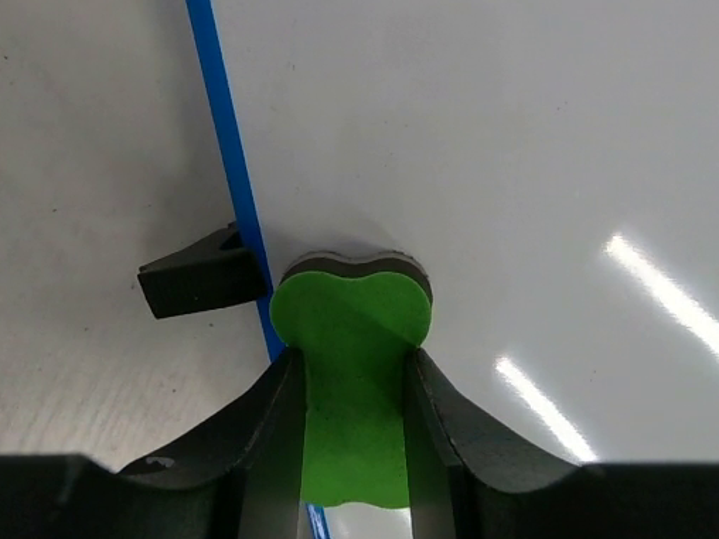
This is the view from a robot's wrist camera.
How far is the point at x=214, y=361 from where the picture was taken in millimeters?
170

depth of the green eraser located at x=351, y=307
Measure in millimeters.
133

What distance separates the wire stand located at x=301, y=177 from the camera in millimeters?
wire stand not visible

